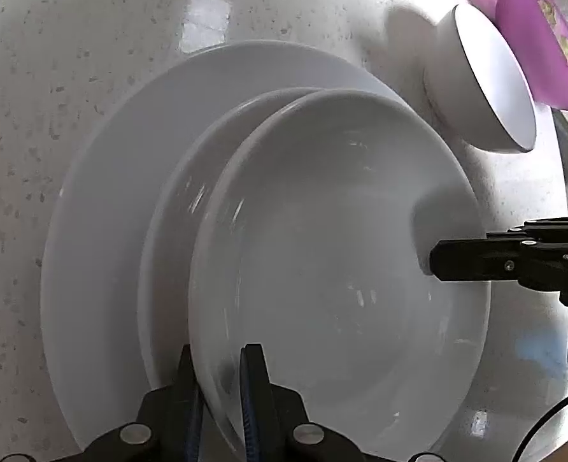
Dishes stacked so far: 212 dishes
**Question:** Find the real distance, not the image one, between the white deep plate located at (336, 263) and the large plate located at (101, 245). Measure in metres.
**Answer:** 0.11 meters

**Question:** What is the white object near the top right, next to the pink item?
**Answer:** A small white cup or bowl

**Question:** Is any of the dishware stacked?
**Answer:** Yes, it is stacked.

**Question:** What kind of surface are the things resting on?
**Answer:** They are on a light, speckled surface like a countertop.

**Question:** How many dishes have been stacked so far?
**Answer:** So far, 212 dishes have been stacked.

